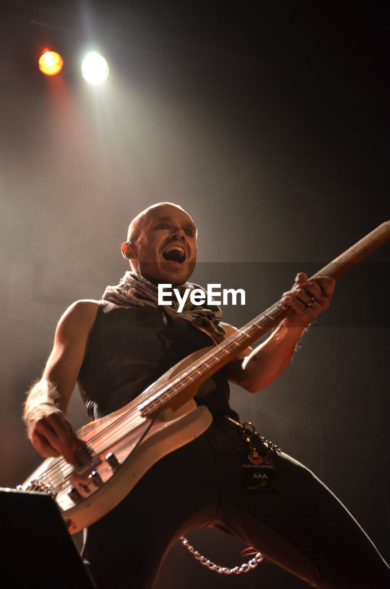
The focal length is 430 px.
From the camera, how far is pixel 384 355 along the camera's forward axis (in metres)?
3.43

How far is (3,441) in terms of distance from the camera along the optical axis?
9.87 feet

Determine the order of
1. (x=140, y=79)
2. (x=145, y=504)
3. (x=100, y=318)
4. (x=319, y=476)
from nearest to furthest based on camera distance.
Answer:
(x=145, y=504), (x=100, y=318), (x=319, y=476), (x=140, y=79)

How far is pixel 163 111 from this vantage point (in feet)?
12.6

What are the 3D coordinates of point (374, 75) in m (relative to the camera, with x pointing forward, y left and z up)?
(3.39, -1.42, 1.74)

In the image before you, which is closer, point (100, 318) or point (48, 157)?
point (100, 318)

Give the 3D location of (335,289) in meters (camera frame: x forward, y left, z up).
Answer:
(3.54, -1.17, 0.04)

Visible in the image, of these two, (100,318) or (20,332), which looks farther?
(20,332)

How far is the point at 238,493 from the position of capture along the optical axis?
1.51 m

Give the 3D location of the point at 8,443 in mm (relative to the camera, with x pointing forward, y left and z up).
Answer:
(3016, 1321, -1051)

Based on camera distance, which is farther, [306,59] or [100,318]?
[306,59]

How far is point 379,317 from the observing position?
137 inches

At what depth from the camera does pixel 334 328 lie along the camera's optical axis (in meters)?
3.60

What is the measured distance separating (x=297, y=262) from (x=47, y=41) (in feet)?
9.01

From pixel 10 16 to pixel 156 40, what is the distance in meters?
1.11

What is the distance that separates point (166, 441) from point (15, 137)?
125 inches

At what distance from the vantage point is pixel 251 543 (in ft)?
5.31

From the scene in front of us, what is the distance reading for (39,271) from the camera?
362cm

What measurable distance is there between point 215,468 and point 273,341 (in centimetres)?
67

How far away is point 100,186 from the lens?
12.8ft

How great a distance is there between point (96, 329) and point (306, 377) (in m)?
2.16

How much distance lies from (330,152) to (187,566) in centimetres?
340

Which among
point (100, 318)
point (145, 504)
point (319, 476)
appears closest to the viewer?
point (145, 504)
